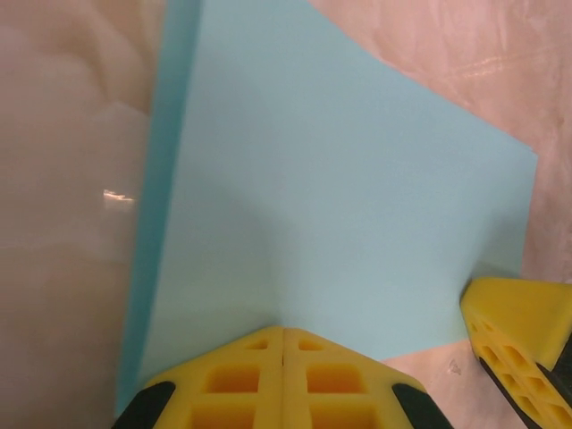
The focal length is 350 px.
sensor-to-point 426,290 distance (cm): 13.6
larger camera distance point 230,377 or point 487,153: point 487,153
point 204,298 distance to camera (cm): 8.1
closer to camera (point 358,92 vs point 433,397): point 358,92
